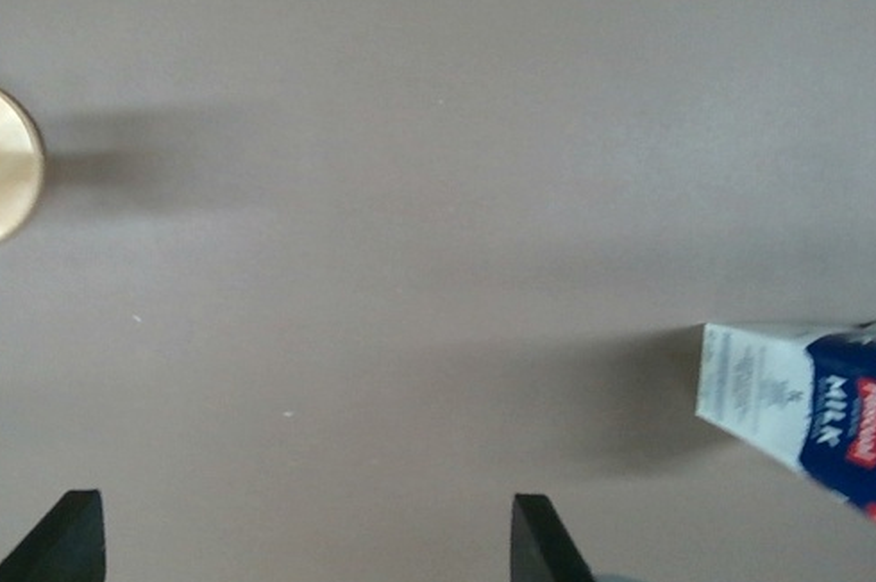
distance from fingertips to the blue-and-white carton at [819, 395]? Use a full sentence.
Right now, the blue-and-white carton at [819, 395] is 36.5 centimetres from the gripper tips.
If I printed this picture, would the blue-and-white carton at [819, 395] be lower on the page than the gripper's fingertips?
No.
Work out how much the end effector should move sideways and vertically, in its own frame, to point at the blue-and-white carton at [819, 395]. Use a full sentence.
In the gripper's frame, pointing the fingers straight at the blue-and-white carton at [819, 395] calls for a shift of 28.1 centimetres to the right and 2.9 centimetres down.
